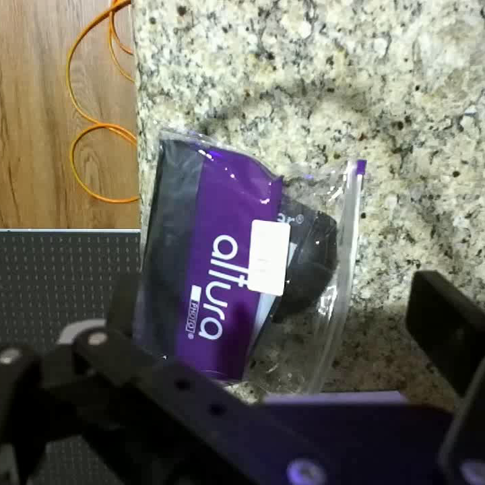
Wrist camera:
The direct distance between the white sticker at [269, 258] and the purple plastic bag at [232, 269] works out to three centimetres.
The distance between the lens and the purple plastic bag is thirty-five centimetres.
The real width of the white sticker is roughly three centimetres.
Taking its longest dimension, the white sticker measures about five centimetres.
